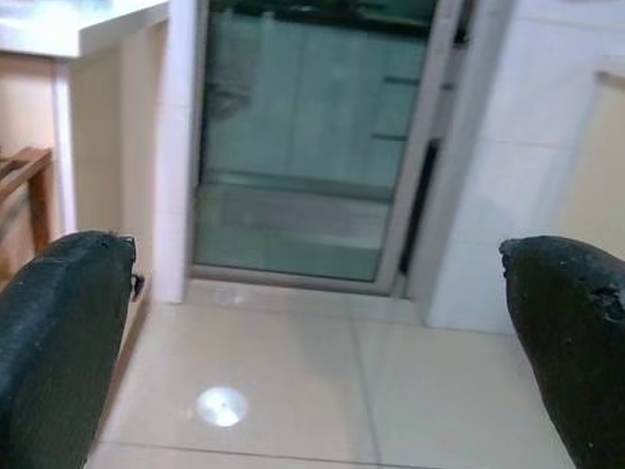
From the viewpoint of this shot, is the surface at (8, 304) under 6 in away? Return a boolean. true
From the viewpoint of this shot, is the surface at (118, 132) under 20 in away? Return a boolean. false
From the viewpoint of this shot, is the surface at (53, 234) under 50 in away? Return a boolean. true
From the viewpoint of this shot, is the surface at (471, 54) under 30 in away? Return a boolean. false
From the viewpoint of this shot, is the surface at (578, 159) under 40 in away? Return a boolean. false
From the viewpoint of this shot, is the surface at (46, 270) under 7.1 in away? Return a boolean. true
